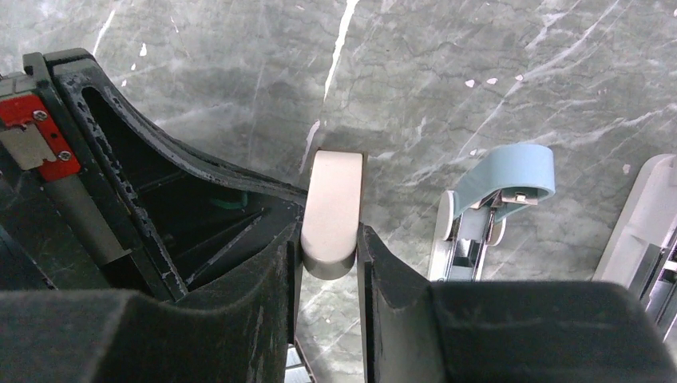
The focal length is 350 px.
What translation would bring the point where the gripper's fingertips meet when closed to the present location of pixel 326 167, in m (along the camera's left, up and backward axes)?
(0.002, 0.028, -0.006)

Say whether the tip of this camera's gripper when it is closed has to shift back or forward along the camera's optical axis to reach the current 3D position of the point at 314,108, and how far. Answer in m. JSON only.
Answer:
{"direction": "forward", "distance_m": 0.035}

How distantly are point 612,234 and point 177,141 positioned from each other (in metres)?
0.22

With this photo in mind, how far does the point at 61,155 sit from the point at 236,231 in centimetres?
7.5

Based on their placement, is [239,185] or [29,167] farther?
[239,185]

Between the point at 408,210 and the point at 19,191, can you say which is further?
the point at 408,210

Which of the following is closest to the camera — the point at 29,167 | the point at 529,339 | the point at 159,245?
the point at 529,339

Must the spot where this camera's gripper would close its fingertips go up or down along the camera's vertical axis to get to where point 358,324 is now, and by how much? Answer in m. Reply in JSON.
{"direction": "down", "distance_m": 0.064}

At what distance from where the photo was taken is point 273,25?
0.18 meters

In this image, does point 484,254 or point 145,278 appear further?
point 484,254

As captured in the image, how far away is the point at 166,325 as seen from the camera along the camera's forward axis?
1.58 inches

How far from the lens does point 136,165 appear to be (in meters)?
0.10

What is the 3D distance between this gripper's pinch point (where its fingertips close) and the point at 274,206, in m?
0.03

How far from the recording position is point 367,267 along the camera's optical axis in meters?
0.10

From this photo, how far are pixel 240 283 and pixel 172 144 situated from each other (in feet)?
0.22

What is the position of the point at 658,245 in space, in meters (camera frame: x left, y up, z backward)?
(-0.147, -0.026, -0.160)

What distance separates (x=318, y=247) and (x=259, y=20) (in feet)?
0.40

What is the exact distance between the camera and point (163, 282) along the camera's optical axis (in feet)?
0.38

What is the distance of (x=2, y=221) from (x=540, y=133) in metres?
0.21

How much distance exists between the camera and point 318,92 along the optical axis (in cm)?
18.3

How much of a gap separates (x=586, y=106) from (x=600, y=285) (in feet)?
0.58

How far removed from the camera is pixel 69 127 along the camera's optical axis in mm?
80

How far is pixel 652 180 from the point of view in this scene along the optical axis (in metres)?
0.17

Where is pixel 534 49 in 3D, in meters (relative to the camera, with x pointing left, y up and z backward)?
(-0.094, 0.069, -0.170)

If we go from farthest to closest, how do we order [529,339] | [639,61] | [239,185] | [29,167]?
[639,61]
[239,185]
[29,167]
[529,339]

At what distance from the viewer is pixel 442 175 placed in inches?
7.36

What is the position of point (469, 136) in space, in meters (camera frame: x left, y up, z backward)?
(-0.065, 0.028, -0.182)
